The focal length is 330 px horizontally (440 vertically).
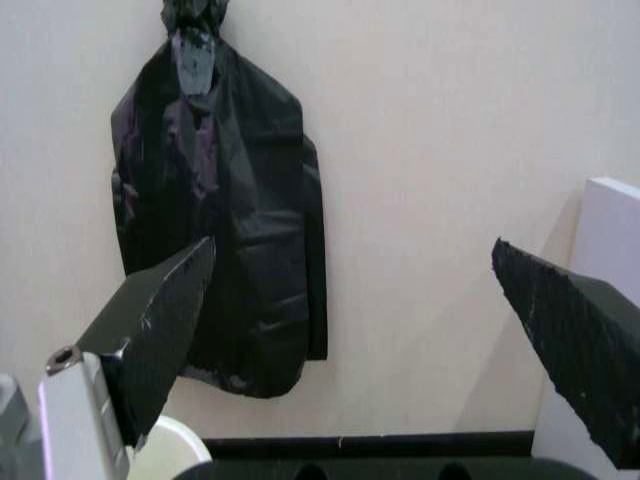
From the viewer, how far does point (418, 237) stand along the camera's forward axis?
0.495 metres

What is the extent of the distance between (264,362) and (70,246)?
1.137 ft

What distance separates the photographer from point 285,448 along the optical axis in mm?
611

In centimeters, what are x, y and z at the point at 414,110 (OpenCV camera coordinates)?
(13.6, -13.6, 44.7)

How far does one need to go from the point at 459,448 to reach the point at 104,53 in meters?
0.754

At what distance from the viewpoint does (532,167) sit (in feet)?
1.516

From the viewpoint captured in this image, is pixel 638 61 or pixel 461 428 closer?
pixel 638 61

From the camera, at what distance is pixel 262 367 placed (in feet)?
1.507

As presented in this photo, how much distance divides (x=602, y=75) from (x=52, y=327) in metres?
0.891

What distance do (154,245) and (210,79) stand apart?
0.202 meters

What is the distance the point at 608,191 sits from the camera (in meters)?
0.424

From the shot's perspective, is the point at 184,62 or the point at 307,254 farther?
the point at 307,254

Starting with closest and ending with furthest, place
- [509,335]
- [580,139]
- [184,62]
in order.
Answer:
[184,62]
[580,139]
[509,335]

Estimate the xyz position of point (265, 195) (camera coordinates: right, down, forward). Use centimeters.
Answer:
(-6.7, -4.7, 43.5)

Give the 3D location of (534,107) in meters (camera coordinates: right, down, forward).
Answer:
(0.300, -0.138, 0.441)

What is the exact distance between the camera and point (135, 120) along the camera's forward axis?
1.380 ft

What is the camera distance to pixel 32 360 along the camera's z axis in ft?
1.887

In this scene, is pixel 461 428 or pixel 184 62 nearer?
pixel 184 62

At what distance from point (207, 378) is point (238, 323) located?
0.313 feet

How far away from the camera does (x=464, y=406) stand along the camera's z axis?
0.577 meters

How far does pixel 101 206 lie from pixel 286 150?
0.984ft

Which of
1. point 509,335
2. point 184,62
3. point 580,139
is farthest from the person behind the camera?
point 509,335

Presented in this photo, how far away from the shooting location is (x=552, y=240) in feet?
1.608
